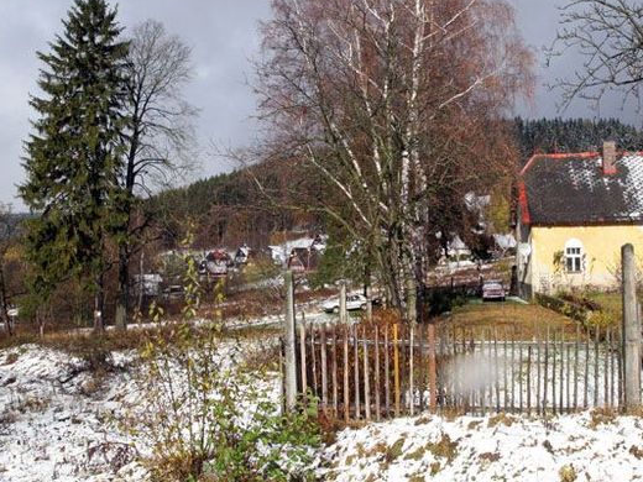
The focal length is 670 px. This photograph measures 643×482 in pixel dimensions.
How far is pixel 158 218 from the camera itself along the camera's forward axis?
2819cm

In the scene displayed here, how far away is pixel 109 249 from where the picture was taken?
29.1 meters

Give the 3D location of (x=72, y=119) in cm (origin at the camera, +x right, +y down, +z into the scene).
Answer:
(-986, -483, 2700)

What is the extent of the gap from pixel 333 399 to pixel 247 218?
722 centimetres

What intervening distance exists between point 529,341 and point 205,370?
4279mm

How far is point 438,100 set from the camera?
15034 millimetres

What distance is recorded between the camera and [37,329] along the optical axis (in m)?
29.6

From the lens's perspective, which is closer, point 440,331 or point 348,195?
point 440,331

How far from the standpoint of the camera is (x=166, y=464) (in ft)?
26.2

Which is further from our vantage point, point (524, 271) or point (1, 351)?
point (524, 271)

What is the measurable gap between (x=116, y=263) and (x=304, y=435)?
894 inches

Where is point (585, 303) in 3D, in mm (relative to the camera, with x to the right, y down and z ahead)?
(8216, 1942, 20383)

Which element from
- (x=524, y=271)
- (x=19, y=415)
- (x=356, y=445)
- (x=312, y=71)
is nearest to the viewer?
(x=356, y=445)

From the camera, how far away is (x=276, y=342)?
47.1 ft

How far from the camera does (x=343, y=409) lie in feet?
31.2

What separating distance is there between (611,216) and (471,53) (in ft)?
56.6

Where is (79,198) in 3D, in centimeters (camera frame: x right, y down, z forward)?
(-956, -169, 2695)

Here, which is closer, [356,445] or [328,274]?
[356,445]

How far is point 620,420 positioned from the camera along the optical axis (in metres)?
7.99

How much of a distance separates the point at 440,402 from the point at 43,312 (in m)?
25.2

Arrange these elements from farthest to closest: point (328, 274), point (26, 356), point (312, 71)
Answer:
point (328, 274)
point (26, 356)
point (312, 71)

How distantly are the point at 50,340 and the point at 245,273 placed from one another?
261 inches

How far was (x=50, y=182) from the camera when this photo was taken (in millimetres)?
26966
